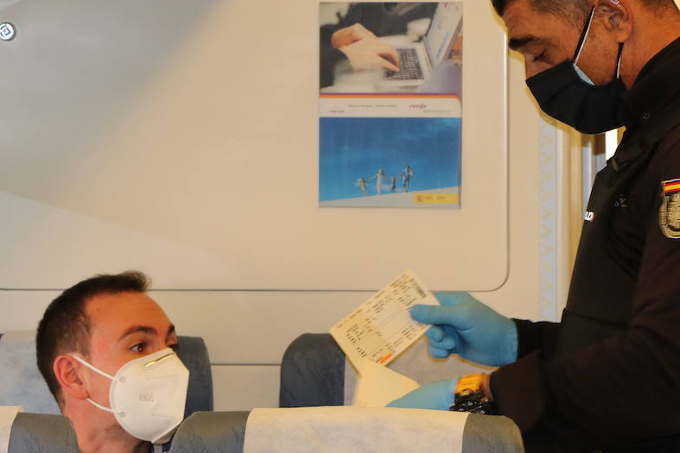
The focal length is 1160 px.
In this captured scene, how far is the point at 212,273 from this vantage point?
12.0 feet

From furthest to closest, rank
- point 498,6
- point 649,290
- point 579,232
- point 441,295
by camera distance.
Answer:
point 579,232 > point 441,295 > point 498,6 > point 649,290

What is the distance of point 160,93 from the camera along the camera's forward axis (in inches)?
146

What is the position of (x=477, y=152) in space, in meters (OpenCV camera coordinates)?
(0.41, -0.22, 3.46)

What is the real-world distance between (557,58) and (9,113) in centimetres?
212

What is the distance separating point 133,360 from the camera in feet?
9.73

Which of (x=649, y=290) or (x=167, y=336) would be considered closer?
(x=649, y=290)

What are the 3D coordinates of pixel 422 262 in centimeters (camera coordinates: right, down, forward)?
(25, 11, 350)

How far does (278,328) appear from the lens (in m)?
3.60

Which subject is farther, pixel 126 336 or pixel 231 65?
pixel 231 65

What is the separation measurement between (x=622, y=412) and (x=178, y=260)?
1.96m

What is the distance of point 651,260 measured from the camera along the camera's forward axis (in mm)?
2044

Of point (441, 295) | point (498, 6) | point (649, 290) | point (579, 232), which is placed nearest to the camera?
point (649, 290)

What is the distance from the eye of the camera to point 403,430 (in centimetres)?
184

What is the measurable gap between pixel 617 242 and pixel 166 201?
183cm

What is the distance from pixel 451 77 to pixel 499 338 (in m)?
0.94

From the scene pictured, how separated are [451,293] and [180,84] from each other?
126 cm

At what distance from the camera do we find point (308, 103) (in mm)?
3587

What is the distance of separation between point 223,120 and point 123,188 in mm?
403

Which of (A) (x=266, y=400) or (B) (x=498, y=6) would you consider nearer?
(B) (x=498, y=6)

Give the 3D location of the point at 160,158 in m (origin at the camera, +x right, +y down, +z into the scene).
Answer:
(-0.57, -0.22, 3.71)

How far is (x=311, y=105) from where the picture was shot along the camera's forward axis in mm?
3585

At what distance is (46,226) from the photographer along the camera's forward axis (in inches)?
150
